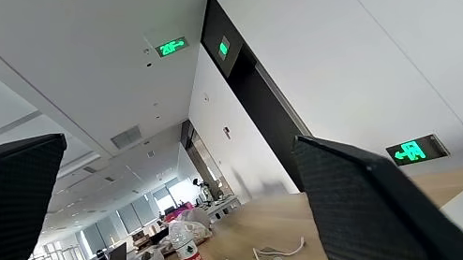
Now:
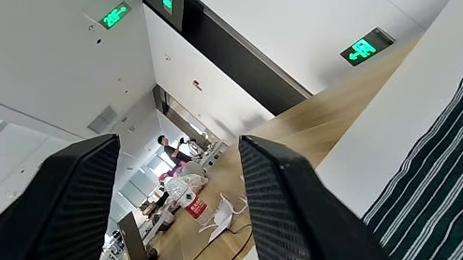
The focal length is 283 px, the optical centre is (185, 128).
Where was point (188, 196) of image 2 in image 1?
[190, 249]
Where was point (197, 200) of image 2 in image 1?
[197, 256]
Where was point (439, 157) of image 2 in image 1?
out of view
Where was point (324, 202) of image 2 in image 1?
on the gripper
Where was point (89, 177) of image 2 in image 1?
on the gripper
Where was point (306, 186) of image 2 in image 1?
on the gripper
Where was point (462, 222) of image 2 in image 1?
out of view
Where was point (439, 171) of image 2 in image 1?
out of view
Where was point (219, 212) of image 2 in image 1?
out of view
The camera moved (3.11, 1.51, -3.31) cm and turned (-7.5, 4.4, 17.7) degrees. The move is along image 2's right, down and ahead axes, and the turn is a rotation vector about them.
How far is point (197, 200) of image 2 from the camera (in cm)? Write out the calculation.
In image 1: (197, 256)
Lens distortion: small
Without the rotation = (197, 256) rotated by (7.5, -4.4, -17.7) degrees = (206, 208)
Shift in x = 206 - 197 = 9 px, too small to triangulate
Depth ≈ 93.9 cm
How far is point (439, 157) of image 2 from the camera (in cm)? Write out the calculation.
In image 1: out of view, so can't triangulate
Depth ≈ 31.2 cm
